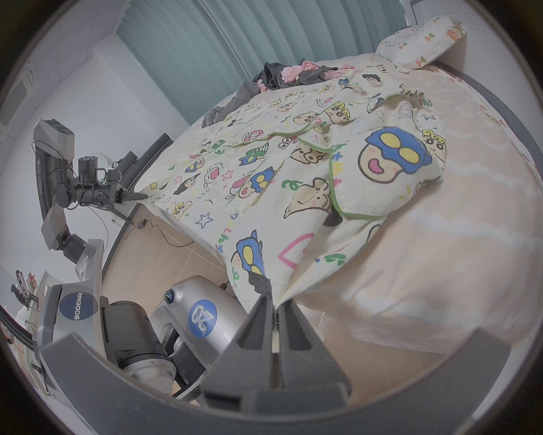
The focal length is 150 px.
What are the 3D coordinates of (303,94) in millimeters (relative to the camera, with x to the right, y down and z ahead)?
(86, -329, 312)

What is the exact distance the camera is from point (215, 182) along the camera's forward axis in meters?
0.216

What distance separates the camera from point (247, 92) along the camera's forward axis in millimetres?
575

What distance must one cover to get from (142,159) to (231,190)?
8.957ft

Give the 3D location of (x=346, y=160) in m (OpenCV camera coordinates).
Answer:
(0.050, -0.039, 0.087)

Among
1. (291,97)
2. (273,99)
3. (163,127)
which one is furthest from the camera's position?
(163,127)

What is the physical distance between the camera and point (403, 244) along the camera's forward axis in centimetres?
8.2

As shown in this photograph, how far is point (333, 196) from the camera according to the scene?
0.283ft

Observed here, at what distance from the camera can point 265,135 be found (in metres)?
0.246

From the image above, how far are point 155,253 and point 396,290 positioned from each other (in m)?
1.474

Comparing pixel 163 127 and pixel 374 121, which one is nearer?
pixel 374 121

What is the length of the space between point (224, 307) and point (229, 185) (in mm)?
288

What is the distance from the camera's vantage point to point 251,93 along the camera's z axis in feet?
1.969

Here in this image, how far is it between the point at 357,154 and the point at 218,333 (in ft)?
1.281

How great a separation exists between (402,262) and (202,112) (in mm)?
2780

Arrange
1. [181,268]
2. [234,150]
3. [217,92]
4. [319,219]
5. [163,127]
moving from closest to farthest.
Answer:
[319,219]
[234,150]
[181,268]
[217,92]
[163,127]

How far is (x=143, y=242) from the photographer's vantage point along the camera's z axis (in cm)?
126.1

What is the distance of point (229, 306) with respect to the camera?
31.6 centimetres

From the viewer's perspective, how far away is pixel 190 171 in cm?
29.0

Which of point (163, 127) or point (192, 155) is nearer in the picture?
point (192, 155)

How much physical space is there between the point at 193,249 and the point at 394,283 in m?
0.993

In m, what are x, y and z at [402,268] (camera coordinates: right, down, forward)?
(0.092, 0.035, 0.078)

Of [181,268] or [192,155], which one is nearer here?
[192,155]
